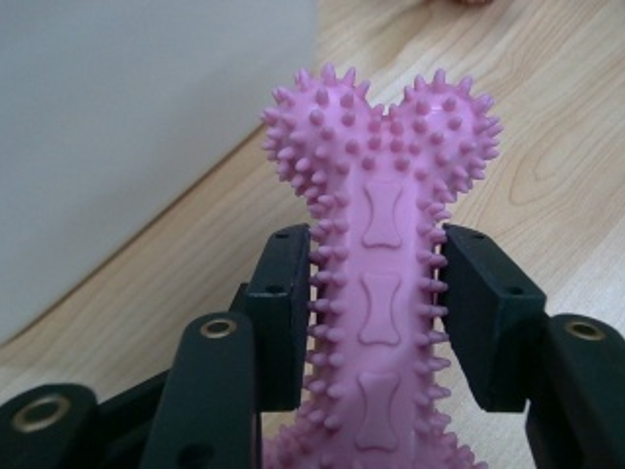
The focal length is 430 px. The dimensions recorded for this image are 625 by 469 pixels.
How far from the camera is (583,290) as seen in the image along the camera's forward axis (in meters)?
0.21

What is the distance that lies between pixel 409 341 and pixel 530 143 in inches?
7.90

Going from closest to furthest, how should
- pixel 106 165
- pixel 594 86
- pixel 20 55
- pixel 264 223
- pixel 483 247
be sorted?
pixel 483 247, pixel 20 55, pixel 106 165, pixel 264 223, pixel 594 86

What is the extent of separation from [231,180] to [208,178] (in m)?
0.01

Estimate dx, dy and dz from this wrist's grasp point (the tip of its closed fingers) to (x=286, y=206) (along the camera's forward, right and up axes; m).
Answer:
(0.115, -0.029, 0.023)

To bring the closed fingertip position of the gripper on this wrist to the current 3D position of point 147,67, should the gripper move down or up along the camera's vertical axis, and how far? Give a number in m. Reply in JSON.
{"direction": "up", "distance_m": 0.063}

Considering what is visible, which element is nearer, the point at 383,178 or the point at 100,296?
the point at 383,178

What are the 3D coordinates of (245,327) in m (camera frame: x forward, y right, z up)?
(0.068, -0.011, -0.015)

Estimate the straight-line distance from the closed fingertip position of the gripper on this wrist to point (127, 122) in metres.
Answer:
0.10

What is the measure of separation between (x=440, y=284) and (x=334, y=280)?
0.074ft

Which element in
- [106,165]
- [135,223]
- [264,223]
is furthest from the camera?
[264,223]

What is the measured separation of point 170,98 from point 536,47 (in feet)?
0.74

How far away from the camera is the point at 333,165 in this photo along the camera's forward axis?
93mm

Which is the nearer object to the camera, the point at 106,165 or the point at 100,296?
the point at 106,165

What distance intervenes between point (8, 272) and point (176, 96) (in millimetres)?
91

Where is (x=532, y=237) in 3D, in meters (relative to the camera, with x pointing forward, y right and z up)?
(0.219, 0.117, -0.002)

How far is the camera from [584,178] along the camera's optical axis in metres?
0.23

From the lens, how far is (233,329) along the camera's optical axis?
6.8 centimetres

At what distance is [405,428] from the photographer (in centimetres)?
7.5

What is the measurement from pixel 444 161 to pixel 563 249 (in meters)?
0.16

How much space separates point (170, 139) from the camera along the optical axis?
0.18m

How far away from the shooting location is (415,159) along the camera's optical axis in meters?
0.10

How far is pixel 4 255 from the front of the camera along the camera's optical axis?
0.15 metres

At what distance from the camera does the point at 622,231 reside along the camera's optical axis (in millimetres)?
219

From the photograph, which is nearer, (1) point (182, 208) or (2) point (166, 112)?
(2) point (166, 112)

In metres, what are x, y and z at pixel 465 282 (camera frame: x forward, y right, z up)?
(0.082, 0.030, -0.009)

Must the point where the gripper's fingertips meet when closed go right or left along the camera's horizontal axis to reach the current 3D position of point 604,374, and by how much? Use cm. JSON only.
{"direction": "right", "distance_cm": 2.4}
